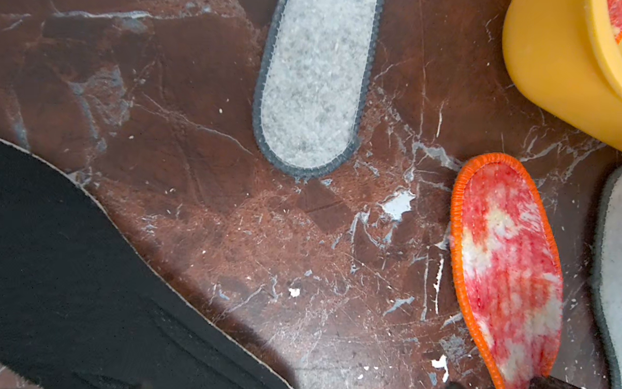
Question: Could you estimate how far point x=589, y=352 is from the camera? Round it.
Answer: 0.26 metres

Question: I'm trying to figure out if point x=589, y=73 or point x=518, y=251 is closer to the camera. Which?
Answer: point x=589, y=73

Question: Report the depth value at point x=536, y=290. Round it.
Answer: 0.23 metres

